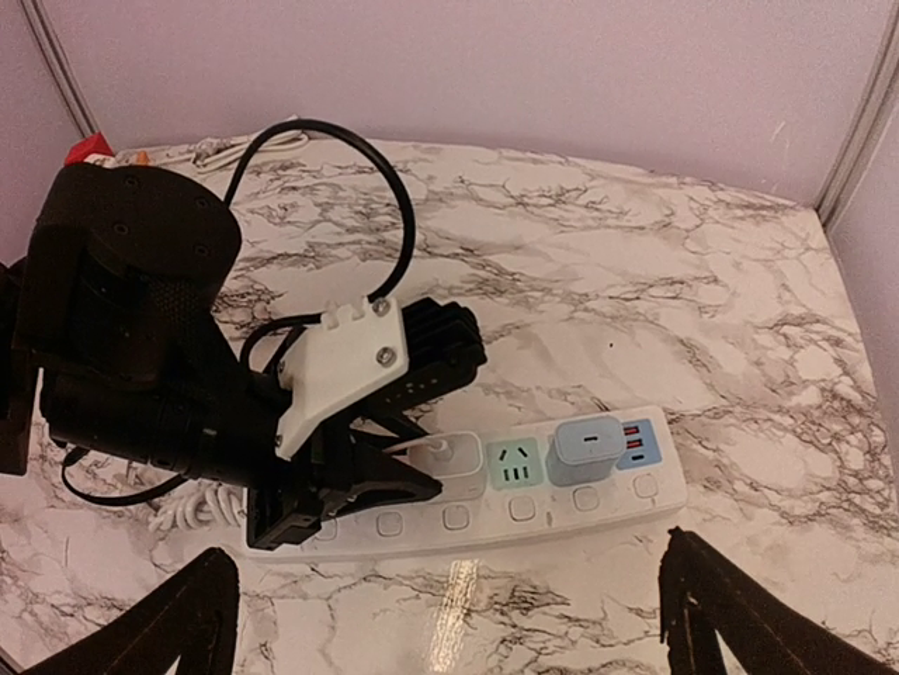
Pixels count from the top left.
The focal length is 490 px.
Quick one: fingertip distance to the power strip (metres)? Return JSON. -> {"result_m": 0.207}
